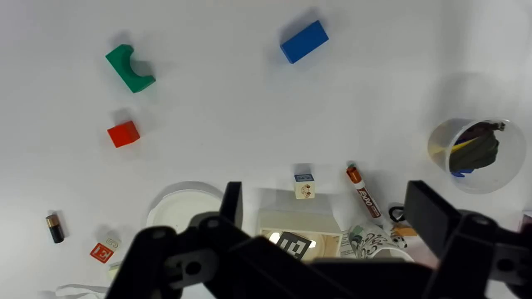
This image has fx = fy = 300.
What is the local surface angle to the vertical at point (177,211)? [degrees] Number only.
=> 84
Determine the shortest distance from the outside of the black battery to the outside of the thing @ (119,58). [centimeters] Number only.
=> 26
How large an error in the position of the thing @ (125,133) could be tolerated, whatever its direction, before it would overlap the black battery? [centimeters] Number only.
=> 18
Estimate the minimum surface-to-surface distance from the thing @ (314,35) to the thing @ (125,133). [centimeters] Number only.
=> 25
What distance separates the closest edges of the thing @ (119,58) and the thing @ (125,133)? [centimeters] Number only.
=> 5
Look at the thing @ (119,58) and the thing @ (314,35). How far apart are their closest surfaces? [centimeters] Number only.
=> 19
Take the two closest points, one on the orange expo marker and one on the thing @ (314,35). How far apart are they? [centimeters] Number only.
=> 19
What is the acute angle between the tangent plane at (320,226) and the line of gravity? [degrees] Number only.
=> 0
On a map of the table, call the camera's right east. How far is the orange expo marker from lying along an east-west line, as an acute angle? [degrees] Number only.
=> 59
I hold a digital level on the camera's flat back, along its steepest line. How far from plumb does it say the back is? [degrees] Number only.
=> 74
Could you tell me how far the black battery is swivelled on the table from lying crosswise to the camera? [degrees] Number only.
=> 79
